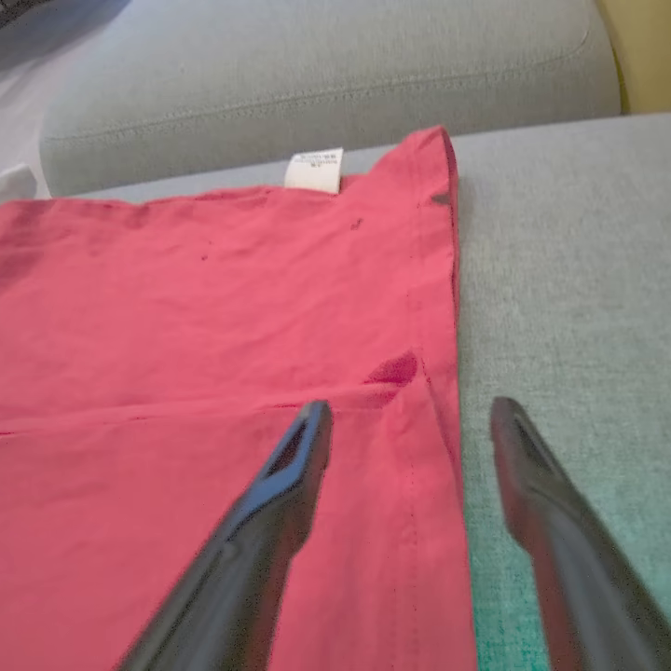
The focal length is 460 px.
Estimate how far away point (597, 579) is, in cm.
6.5
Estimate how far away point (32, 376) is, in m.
0.17
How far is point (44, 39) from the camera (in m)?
1.60
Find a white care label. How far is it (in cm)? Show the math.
Pixel: (312, 171)
Opposite edges: (288, 166), (340, 171)
Span in pixels = sqrt((340 - 288)^2 + (171 - 166)^2) = 52 px
True span ≈ 2.6 cm
Distance = focal length * true span / span in pixels = 460 * 2.6 / 52 = 23.0 cm
